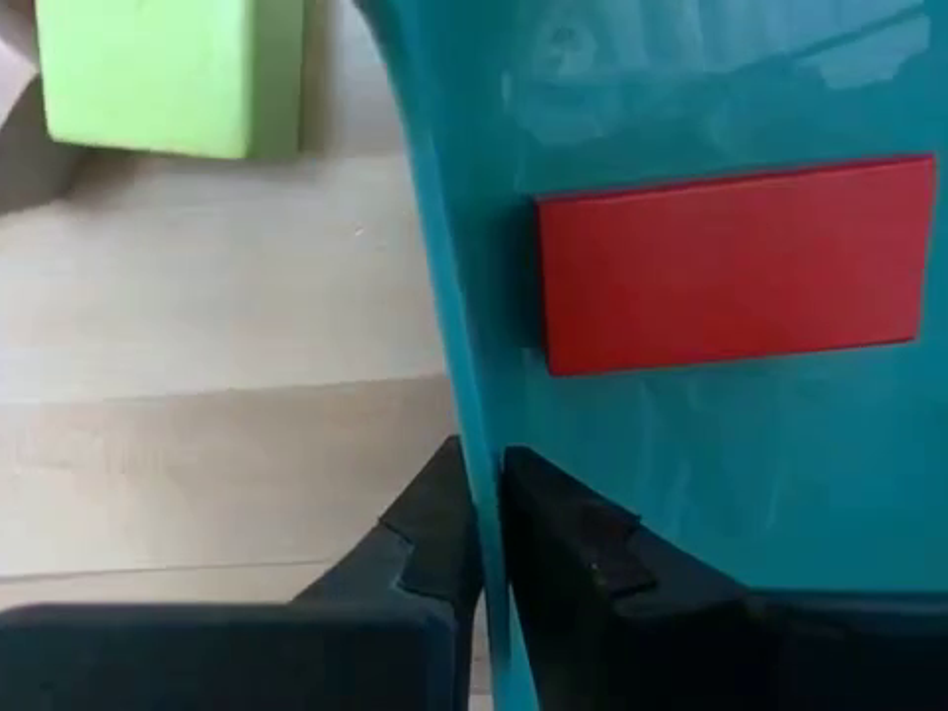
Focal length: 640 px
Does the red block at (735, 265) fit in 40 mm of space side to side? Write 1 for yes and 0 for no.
1
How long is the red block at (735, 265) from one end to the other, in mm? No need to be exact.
59 mm.
